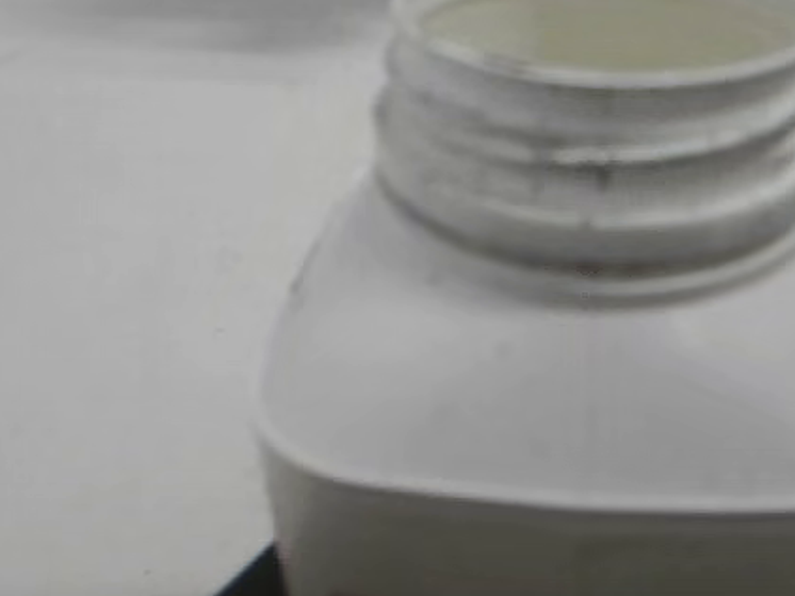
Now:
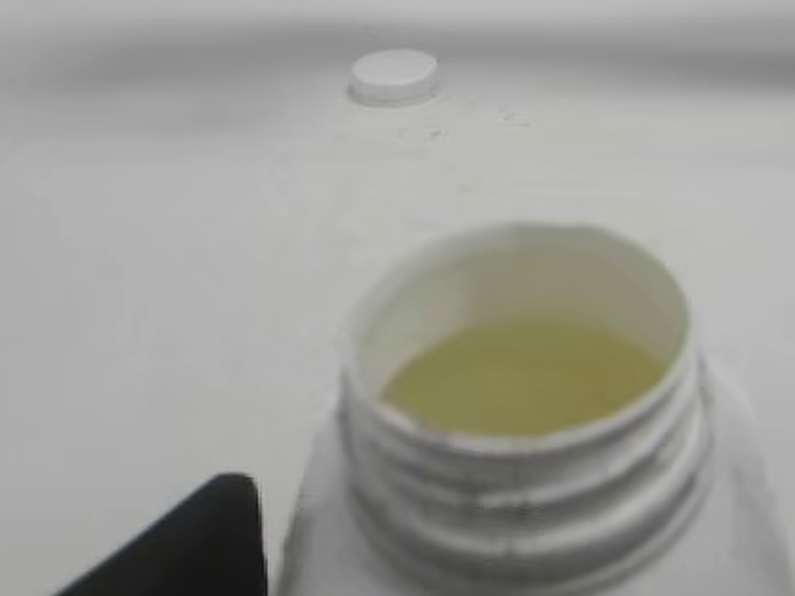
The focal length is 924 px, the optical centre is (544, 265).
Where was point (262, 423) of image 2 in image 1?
[255, 325]
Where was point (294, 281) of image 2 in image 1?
[298, 197]
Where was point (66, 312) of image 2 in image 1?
[54, 208]
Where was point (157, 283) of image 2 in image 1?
[153, 189]
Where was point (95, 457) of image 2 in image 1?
[71, 344]
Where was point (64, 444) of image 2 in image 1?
[40, 330]
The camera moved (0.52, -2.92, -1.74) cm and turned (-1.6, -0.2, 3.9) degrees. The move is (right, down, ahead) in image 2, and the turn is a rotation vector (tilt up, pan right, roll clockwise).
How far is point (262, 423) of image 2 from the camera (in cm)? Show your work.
In image 1: (255, 325)
Lens distortion: small
Corrected for the turn = (255, 325) rotated by (1.6, 0.2, -3.9) degrees = (263, 318)
Disparity in y = 318 - 423 = -105 px
Pixels from centre = 318 - 265 = 53 px
Depth = (focal length * move down - pixels from centre * move ahead) / disparity = (924 * (-2.92) - 53 * (-1.74)) / (-105) = (-2698.08 - (-92.22)) / (-105) = -2605.86 / (-105) = 24.8 cm
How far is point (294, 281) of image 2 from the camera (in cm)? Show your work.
In image 1: (298, 197)
Lens distortion: small
Corrected for the turn = (298, 197) rotated by (1.6, 0.2, -3.9) degrees = (296, 188)
Disparity in y = 188 - 281 = -93 px
Pixels from centre = 188 - 265 = -77 px
Depth = (focal length * move down - pixels from centre * move ahead) / disparity = (924 * (-2.92) - (-77) * (-1.74)) / (-93) = (-2698.08 - 133.98) / (-93) = -2832.06 / (-93) = 30.5 cm
